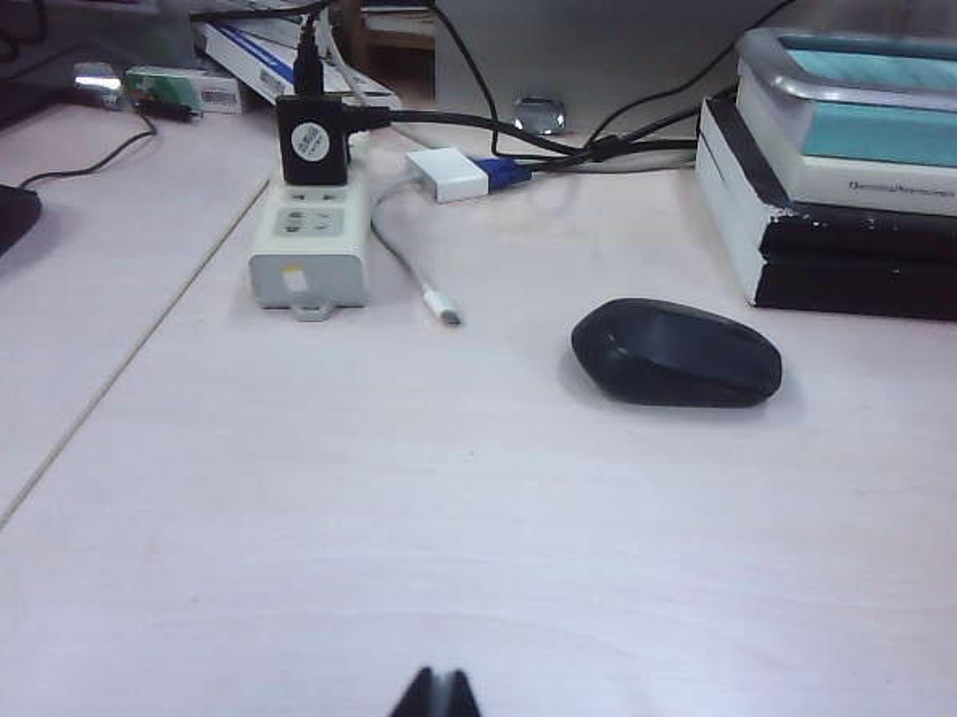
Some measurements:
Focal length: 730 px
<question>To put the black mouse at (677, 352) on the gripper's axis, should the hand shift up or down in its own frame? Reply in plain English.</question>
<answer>To aim directly at the black mouse at (677, 352), the end effector must shift, in its own frame, down.</answer>
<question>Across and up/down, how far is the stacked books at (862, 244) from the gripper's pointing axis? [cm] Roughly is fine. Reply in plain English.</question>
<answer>Move the gripper 20 cm to the right and 5 cm down.</answer>
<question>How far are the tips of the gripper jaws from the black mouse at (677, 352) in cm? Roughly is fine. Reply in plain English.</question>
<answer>Estimated at 25 cm.</answer>
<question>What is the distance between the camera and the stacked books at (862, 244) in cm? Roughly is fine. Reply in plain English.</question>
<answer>Roughly 40 cm.</answer>
